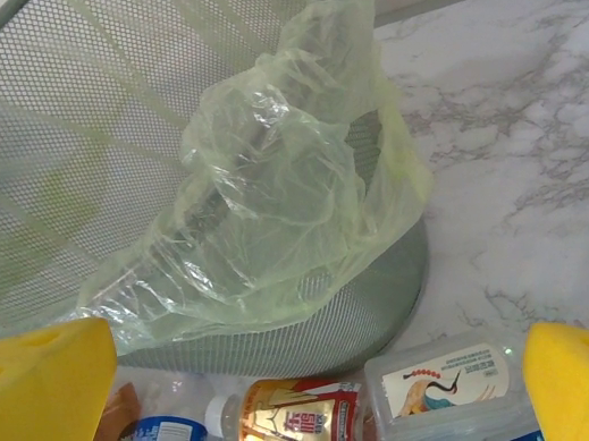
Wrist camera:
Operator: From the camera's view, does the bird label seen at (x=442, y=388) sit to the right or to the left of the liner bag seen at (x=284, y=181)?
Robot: right
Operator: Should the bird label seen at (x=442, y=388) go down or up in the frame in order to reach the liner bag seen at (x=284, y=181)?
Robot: up
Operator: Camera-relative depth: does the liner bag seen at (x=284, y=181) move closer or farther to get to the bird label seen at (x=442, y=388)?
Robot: farther
